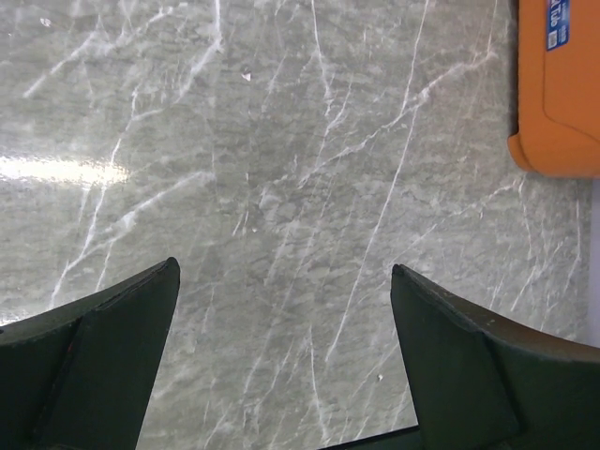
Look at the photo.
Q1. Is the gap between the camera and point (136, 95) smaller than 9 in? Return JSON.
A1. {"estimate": false}

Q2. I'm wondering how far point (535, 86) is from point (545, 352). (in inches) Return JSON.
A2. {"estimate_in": 21.0}

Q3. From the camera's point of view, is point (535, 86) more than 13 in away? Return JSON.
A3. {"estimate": true}

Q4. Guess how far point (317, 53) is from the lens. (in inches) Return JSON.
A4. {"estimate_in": 16.0}

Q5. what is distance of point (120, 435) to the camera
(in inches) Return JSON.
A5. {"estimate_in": 4.0}

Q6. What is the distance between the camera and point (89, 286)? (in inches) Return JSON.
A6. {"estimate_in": 12.9}

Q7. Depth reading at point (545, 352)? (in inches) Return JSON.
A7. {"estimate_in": 2.6}

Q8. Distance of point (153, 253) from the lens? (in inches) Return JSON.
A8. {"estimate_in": 13.7}

